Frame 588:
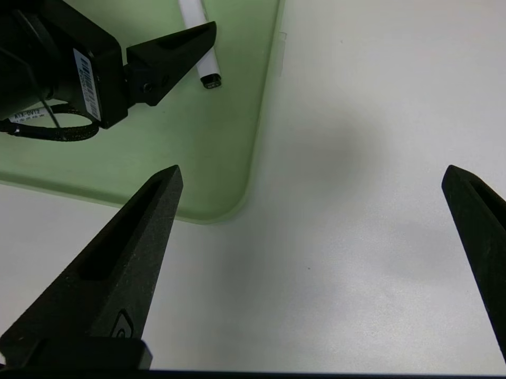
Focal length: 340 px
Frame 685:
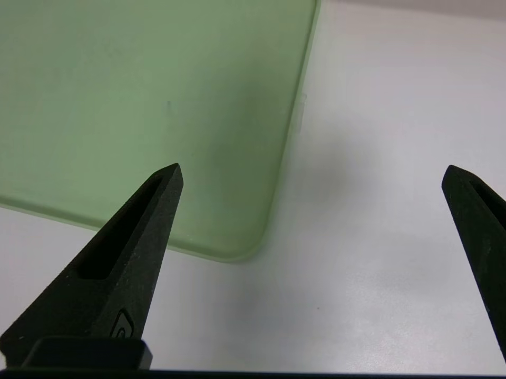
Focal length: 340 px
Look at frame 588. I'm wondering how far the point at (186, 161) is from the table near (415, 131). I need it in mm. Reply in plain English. Around 160mm, point to point.
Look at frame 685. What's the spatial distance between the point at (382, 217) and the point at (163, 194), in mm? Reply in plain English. Around 192mm.
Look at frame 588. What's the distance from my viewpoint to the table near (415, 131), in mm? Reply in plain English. Its depth is about 219mm.
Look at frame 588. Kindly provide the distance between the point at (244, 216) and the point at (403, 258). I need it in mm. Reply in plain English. 113mm
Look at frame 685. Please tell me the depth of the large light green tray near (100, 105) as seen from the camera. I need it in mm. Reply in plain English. Estimated at 307mm.
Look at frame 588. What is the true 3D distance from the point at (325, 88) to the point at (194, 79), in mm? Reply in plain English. roughly 93mm
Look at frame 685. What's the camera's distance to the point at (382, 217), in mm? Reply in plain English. I'd estimate 249mm.
